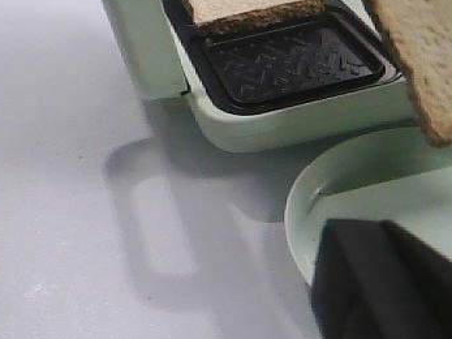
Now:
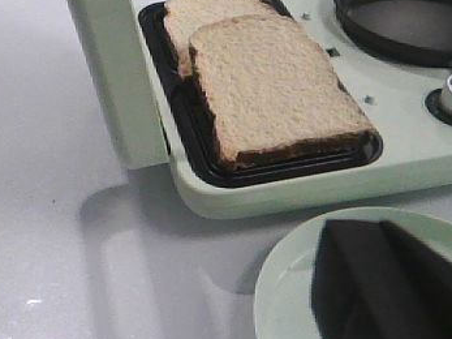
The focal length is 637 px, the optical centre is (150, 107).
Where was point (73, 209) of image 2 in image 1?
[100, 162]
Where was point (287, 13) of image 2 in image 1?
out of view
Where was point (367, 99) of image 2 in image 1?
hidden
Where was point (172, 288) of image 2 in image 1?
[202, 222]
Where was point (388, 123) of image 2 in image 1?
hidden
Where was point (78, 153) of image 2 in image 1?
[102, 114]
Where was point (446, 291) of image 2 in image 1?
on the gripper
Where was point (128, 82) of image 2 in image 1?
out of view
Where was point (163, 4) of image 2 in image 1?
out of view
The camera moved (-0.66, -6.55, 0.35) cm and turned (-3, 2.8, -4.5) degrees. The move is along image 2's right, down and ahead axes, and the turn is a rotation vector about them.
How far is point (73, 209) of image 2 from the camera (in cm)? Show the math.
Same point in image 1: (100, 162)
Lens distortion: small
Corrected for the turn = (100, 162) rotated by (3, -2.8, 4.5) degrees = (66, 123)
Parallax in y = 123 - 209 = -86 px
Pixels from centre = 123 - 107 = 16 px
Depth = (focal length * move down - pixels from centre * move ahead) / parallax = (637 * (-6.55) - 16 * 0.35) / (-86) = (-4172.35 - 5.6) / (-86) = -4177.95 / (-86) = 48.6 cm
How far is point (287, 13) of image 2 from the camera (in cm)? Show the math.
Same point in image 1: out of view, so can't triangulate
Estimated depth: about 58.2 cm
